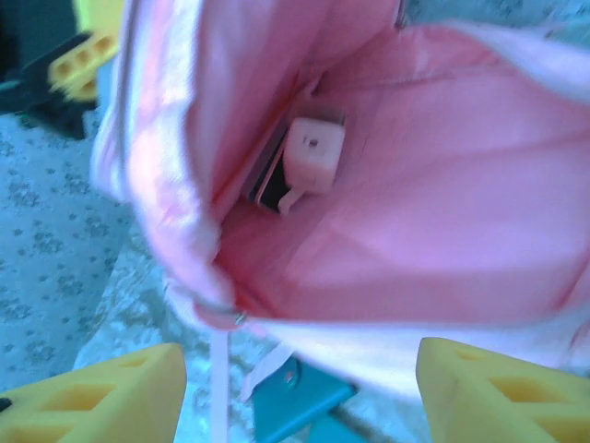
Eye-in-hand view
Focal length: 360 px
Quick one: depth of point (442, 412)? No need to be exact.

approx. 3 in

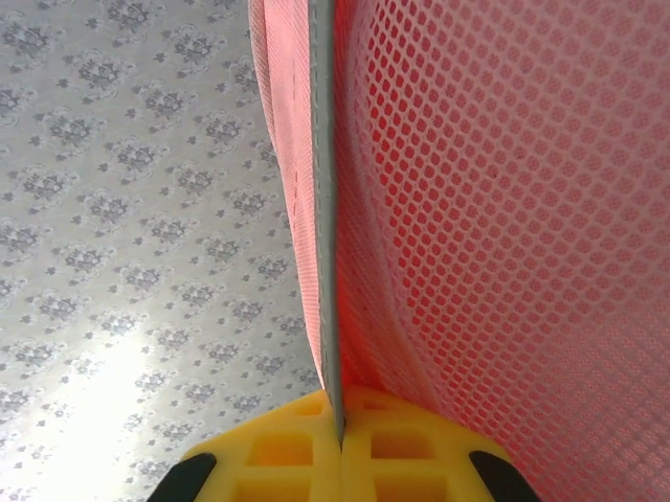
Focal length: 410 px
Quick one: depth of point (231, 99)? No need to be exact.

approx. 24 in

